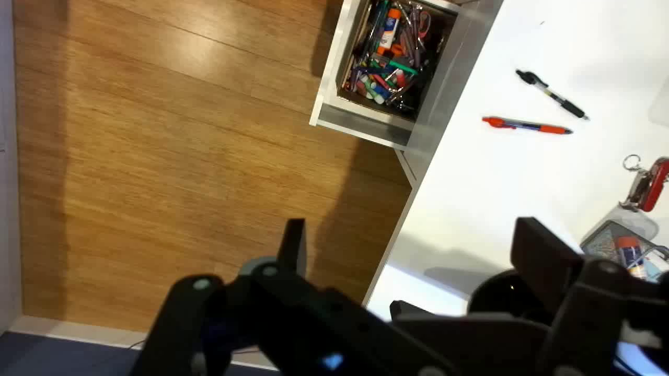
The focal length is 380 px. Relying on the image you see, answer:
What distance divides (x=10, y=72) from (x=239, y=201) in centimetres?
82.4

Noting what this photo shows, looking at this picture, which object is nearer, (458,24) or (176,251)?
(458,24)

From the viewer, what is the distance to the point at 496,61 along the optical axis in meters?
0.55

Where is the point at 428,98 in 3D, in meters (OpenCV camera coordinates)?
(0.192, -0.191, 0.799)

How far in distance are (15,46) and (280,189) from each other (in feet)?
3.10

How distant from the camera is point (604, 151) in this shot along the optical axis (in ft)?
1.98

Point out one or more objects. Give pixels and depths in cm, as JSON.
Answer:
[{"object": "black pen", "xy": [551, 95], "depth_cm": 56.7}]

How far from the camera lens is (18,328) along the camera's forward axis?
1557mm

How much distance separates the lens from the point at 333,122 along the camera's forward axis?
866 millimetres

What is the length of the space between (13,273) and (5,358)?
314mm

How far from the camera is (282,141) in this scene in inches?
53.06

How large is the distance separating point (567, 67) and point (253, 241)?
1.22 metres

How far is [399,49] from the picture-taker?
851mm

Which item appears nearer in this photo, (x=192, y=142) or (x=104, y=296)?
(x=192, y=142)

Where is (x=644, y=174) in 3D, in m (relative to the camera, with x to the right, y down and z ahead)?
(0.496, -0.025, 0.620)

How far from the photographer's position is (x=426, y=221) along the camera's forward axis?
0.66 metres

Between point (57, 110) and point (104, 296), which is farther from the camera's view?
point (104, 296)

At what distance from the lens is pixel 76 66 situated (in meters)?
1.24
